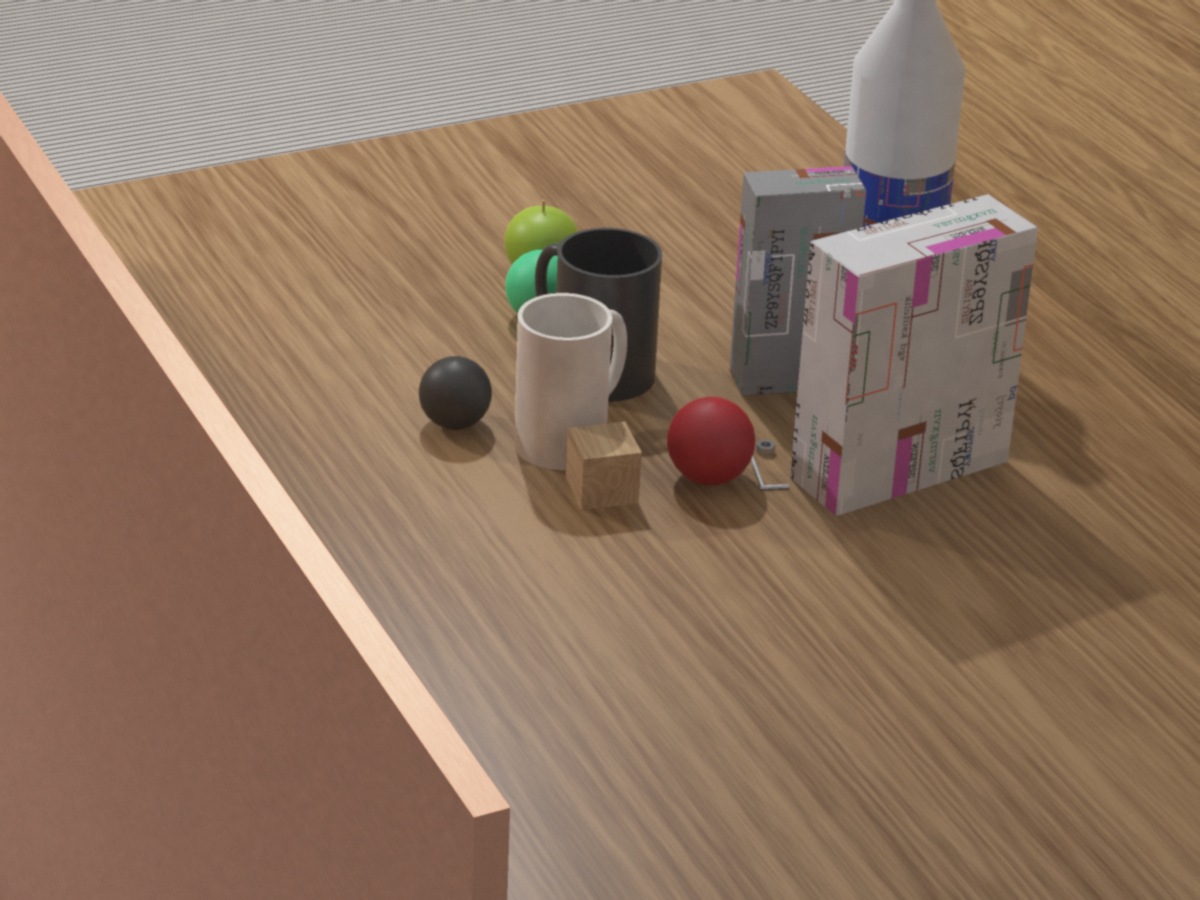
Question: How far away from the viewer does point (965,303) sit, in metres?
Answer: 2.23

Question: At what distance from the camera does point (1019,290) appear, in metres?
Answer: 2.26

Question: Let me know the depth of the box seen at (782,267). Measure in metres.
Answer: 2.35

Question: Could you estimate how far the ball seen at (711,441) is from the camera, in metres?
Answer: 2.25

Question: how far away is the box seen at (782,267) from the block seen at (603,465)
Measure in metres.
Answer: 0.23

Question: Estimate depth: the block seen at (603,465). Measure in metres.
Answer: 2.25

